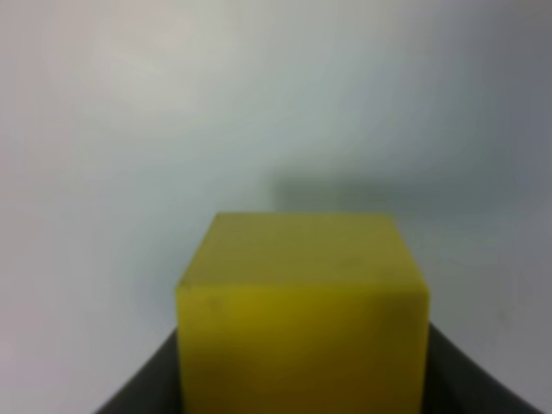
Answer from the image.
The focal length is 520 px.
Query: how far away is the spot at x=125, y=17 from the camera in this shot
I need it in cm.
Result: 12.5 centimetres
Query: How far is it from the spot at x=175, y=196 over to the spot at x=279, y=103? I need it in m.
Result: 0.037 metres
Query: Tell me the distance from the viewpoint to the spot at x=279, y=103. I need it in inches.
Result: 5.2 inches
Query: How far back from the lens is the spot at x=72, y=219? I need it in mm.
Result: 143 millimetres
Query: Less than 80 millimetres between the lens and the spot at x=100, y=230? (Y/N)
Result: N
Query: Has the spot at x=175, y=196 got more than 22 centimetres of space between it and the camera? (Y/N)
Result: N
